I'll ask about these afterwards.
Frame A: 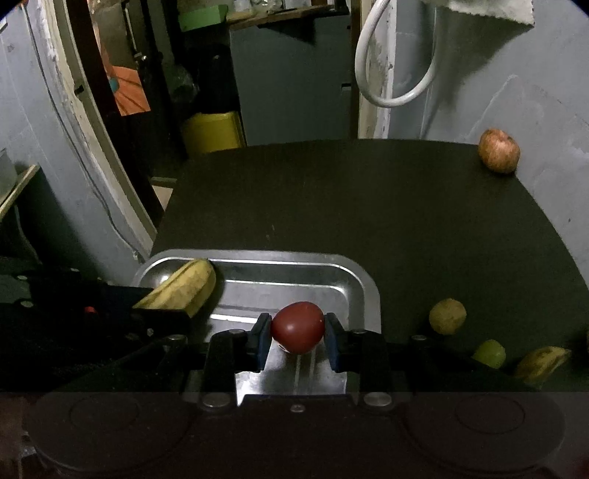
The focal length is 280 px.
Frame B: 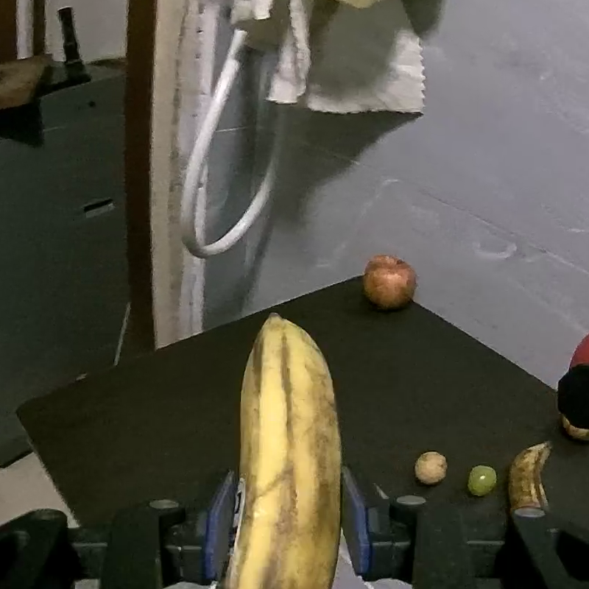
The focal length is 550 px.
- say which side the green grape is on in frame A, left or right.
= right
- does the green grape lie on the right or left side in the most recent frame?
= right
